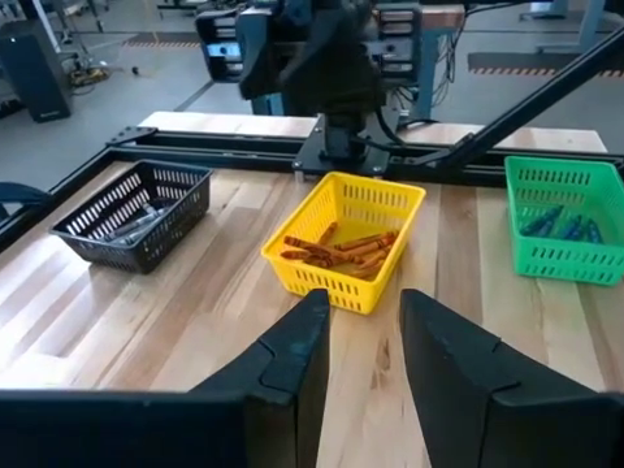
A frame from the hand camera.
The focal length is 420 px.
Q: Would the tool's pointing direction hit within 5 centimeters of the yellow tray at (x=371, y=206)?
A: No
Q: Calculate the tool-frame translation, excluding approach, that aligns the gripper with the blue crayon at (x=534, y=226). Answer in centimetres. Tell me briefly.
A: Shift 21.5 centimeters to the right and 9.3 centimeters down.
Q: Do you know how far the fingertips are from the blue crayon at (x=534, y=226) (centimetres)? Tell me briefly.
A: Roughly 41.8 centimeters.
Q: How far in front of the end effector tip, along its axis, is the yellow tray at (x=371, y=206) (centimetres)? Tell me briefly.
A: 35.7 centimeters ahead.
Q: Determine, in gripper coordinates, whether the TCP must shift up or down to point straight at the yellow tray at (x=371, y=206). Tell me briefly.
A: Move the gripper down.
